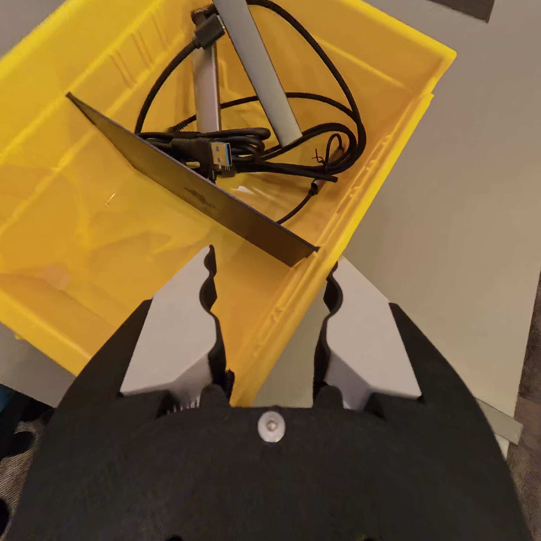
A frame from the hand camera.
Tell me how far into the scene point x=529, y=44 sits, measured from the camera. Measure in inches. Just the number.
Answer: 10.8
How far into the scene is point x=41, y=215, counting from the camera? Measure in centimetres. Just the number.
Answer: 16.9
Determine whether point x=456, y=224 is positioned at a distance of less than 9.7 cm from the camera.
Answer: no
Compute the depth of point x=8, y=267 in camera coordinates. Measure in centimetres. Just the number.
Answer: 16.8
